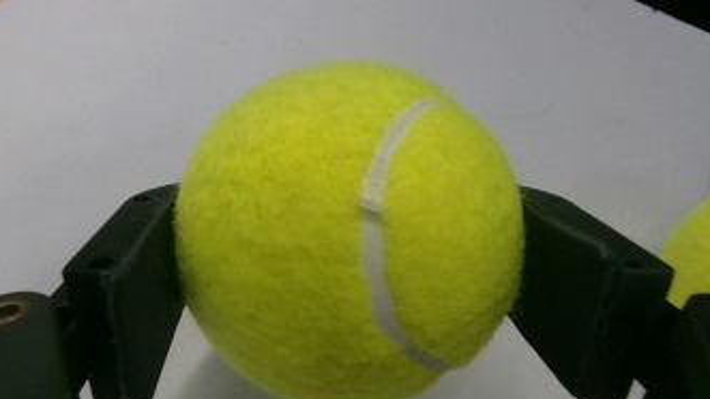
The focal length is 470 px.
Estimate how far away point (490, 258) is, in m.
0.080
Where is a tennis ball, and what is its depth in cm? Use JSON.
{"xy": [350, 217], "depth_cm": 7.3}
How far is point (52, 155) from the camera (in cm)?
16.7
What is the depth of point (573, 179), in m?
0.194
